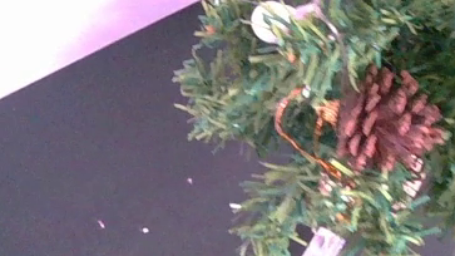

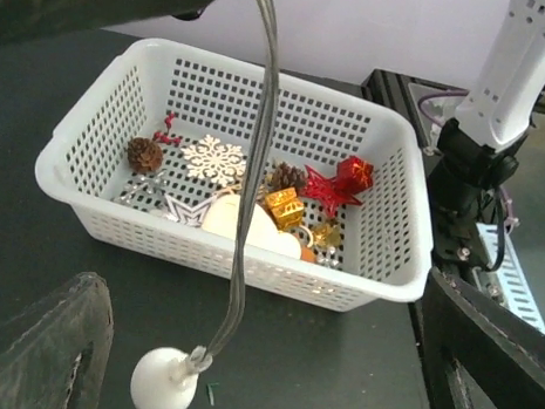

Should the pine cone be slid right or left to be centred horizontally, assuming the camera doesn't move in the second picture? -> right
